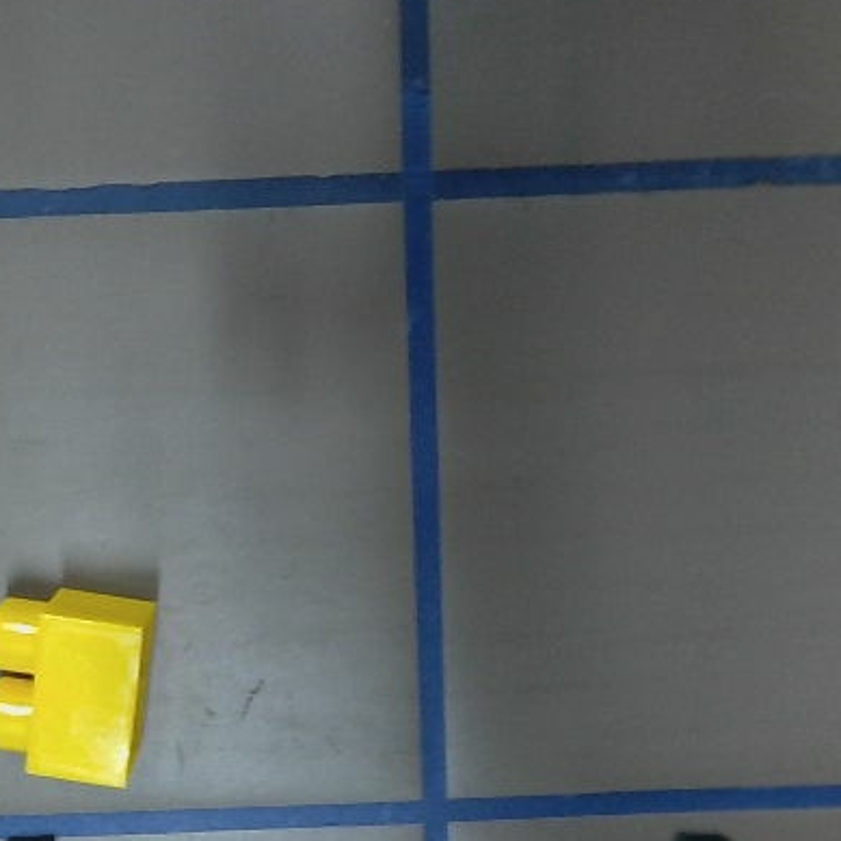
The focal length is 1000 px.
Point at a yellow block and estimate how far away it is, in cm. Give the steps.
Pixel: (68, 653)
Endpoints: (52, 776), (75, 592)
Size in the image = sqrt((75 - 52)**2 + (776 - 592)**2) = 185 px
True size ~ 6.5 cm
Depth = focal length * true size / size in the image = 1000 * 6.5 / 185 = 35.1 cm
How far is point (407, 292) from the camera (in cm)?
34.3
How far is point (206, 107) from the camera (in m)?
0.33
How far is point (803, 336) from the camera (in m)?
0.34
